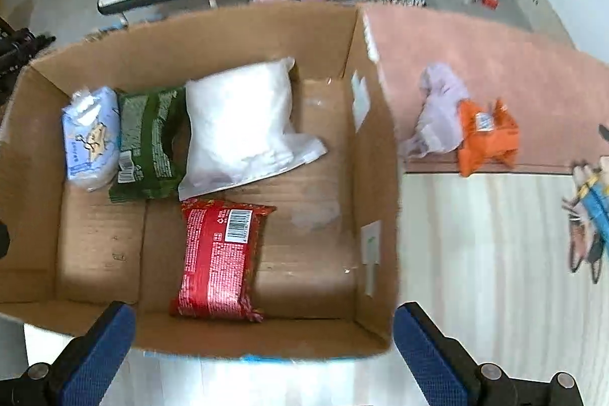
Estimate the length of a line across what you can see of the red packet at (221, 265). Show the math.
Real size ≈ 10.0 cm
Opposite edges: (216, 319), (228, 202)
Apparent size = √((228 − 216)² + (319 − 202)²) = 118 px
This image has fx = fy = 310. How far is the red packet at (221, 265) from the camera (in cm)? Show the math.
Distance = focal length × real size ÷ apparent size = 310 × 10.0 ÷ 118 = 26.3 cm
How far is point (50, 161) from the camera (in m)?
0.296
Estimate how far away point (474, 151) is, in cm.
25.6
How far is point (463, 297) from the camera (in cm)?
26.1
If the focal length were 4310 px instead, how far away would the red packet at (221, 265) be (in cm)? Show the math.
Distance = focal length × real size ÷ apparent size = 4310 × 10.0 ÷ 118 = 365.3 cm
